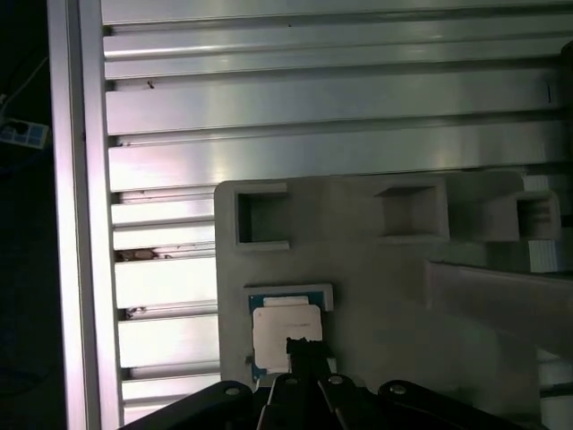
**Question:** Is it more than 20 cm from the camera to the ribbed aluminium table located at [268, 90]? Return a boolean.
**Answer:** true

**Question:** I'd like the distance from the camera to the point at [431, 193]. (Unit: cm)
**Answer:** It's about 21.1 cm away.

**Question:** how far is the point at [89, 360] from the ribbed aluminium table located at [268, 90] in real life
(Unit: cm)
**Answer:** ~22.2 cm

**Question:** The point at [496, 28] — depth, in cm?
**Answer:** The camera is 25.9 cm from the point at [496, 28].

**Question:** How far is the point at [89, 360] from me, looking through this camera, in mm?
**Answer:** Maybe 237 mm.

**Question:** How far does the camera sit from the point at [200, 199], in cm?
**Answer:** Estimated at 24.5 cm.

